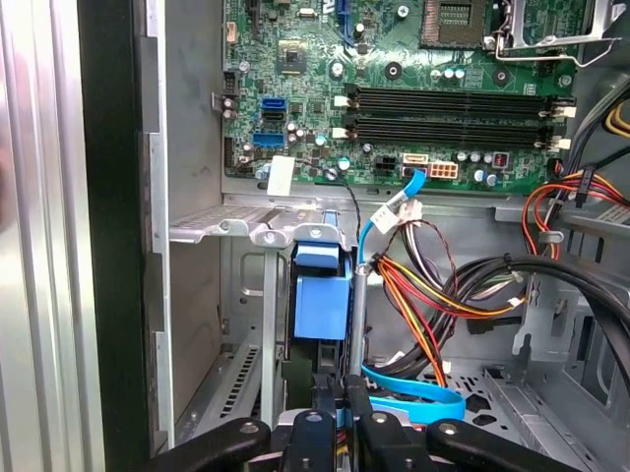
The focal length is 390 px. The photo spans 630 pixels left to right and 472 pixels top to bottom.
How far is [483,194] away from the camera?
0.291 metres

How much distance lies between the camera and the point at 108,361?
15.0cm

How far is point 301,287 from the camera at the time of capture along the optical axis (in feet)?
0.514

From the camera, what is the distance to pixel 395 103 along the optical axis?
0.271 metres

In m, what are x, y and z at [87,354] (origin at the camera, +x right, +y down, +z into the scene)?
(-0.204, 0.102, 0.345)

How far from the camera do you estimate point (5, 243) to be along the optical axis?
0.328 m

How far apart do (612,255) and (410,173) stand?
13.1 centimetres

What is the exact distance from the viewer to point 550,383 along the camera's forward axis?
0.278 meters

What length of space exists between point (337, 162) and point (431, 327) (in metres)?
0.132

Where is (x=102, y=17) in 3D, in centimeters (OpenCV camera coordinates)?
(-7.0, -7.4, 12.7)

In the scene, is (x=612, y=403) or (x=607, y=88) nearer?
(x=612, y=403)

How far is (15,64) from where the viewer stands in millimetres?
301

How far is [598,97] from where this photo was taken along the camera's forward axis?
27.6 cm

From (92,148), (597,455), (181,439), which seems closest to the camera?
(92,148)

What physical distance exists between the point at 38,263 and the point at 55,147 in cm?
10.1

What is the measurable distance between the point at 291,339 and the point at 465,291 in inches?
5.72

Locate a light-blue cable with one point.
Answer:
(414, 390)

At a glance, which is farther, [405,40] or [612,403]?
[405,40]
